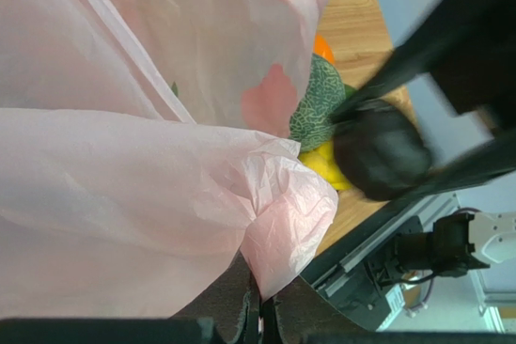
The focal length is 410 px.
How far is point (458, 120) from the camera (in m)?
0.826
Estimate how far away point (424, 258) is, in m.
0.643
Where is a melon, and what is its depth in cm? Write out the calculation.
Pixel: (309, 124)
Opposite edges: (303, 152), (333, 66)
Apparent span = √((333 − 303)² + (152 − 66)²) = 91 px
Actual span ≈ 9.8 cm
Distance = focal length × actual span / apparent span = 410 × 9.8 / 91 = 44.2 cm
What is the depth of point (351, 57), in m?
0.714
